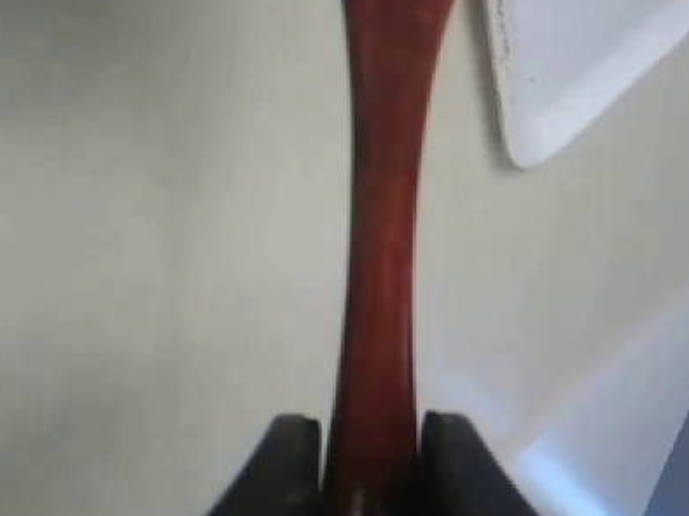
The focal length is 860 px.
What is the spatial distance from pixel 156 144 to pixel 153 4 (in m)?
0.040

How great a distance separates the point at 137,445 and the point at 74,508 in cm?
3.0

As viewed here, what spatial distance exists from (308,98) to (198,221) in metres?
0.050

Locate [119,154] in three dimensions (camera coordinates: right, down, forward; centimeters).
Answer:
(-5.9, -2.7, 23.0)

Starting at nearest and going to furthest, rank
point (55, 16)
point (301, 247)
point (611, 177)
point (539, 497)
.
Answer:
point (55, 16) < point (301, 247) < point (611, 177) < point (539, 497)

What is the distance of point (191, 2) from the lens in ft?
0.710

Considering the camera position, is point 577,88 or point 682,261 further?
point 682,261

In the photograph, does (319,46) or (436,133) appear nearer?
(319,46)

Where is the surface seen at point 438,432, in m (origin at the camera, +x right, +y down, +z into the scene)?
(0.012, 0.022, 0.109)

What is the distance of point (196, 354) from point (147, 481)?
0.207 feet

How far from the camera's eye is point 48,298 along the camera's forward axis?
0.802ft

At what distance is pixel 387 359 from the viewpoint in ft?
0.342

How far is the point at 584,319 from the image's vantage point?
54.5cm

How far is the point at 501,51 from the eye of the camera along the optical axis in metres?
0.295

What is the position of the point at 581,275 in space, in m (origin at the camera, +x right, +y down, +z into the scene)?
(0.138, 0.010, 0.496)

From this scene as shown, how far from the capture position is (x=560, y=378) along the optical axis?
584 mm

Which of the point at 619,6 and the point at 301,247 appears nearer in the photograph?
the point at 301,247

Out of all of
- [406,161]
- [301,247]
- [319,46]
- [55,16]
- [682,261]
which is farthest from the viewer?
[682,261]

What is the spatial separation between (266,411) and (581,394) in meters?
0.349

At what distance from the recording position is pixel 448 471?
0.321ft

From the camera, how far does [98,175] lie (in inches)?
9.08

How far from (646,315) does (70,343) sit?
0.476m

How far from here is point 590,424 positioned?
70.1cm
